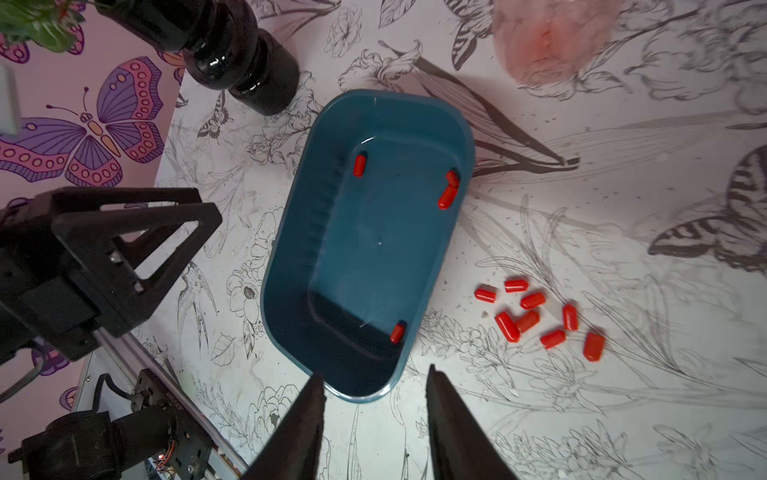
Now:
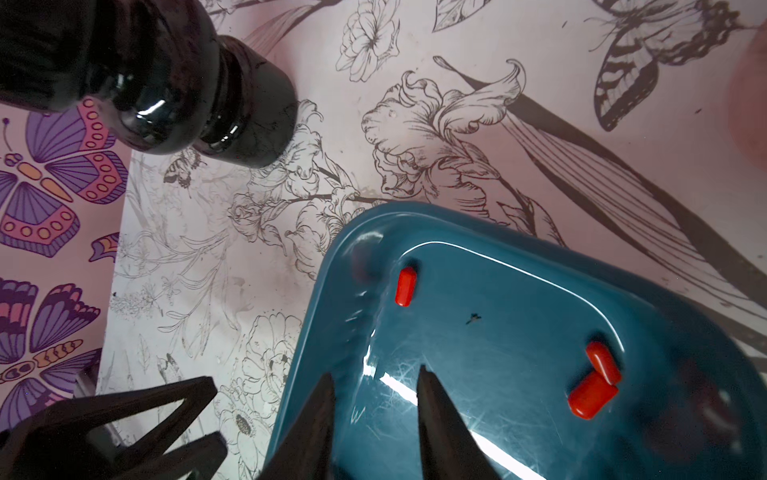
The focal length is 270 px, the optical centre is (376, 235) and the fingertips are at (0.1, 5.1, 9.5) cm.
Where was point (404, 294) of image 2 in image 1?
[359, 168]
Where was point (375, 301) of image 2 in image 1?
[340, 177]
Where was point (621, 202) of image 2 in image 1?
[463, 103]
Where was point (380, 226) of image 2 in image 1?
[345, 107]
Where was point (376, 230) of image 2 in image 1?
[343, 111]
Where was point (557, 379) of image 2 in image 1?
[434, 196]
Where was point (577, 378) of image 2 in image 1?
[443, 193]
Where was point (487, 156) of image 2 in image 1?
[403, 90]
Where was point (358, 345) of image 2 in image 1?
[330, 206]
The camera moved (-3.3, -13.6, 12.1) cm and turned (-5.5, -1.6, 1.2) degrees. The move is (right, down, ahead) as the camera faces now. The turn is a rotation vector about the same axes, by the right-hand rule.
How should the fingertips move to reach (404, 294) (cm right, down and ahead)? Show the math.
Match in image 1: (359, 168)
Lens distortion: small, but non-square pixels can throw off triangulation
Depth by eye: about 18.2 cm
Right of the camera: about 1.9 cm
Down from the camera: about 3.7 cm
Offset = (right, down, depth) - fingertips = (1.9, 3.7, 18.2) - (0.1, 5.1, 9.5) = (1.8, -1.4, 8.7) cm
Is that point where the fingertips would close? no
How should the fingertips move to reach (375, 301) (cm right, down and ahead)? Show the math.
Match in image 1: (340, 177)
Lens distortion: small, but non-square pixels can throw off triangulation
Depth by eye: about 19.5 cm
Right of the camera: about -0.1 cm
Down from the camera: about 4.5 cm
Offset = (right, down, depth) - fingertips = (-0.1, 4.5, 19.5) - (0.1, 5.1, 9.5) = (-0.2, -0.6, 10.0) cm
Is that point where the fingertips would close? no
